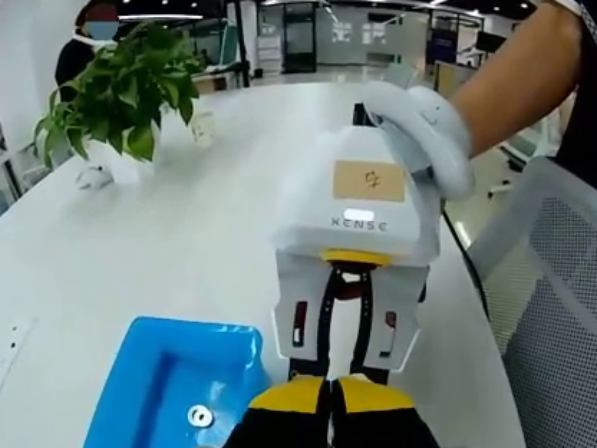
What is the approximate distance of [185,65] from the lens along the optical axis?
52.8cm

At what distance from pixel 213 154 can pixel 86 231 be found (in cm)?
35.1

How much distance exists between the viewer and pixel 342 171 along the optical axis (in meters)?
0.11

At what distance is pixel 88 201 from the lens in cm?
56.9

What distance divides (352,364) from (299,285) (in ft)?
0.19

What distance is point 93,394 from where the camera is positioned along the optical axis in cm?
21.4

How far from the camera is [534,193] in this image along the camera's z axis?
259 mm

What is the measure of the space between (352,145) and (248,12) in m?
7.08

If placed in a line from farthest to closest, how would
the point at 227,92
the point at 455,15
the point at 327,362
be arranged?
the point at 455,15 → the point at 227,92 → the point at 327,362

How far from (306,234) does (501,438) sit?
23.3cm

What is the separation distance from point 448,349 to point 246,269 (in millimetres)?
242

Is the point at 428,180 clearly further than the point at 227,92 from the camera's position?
No

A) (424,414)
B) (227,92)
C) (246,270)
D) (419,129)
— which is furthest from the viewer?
(227,92)

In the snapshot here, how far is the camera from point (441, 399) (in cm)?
19.9

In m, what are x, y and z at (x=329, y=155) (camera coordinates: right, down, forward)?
(0.011, -0.025, 0.110)

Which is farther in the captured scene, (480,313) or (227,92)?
(227,92)

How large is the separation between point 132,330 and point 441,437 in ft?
0.88

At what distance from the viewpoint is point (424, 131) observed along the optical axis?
103 millimetres

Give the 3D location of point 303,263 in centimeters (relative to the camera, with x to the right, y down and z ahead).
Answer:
(0.3, 2.1, 16.4)

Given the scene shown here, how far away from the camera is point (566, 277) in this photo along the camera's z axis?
0.694 ft

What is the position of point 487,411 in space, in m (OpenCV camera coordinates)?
(0.153, 0.155, 0.179)

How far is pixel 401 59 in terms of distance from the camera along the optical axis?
5.36 meters

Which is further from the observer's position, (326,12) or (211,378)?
(326,12)
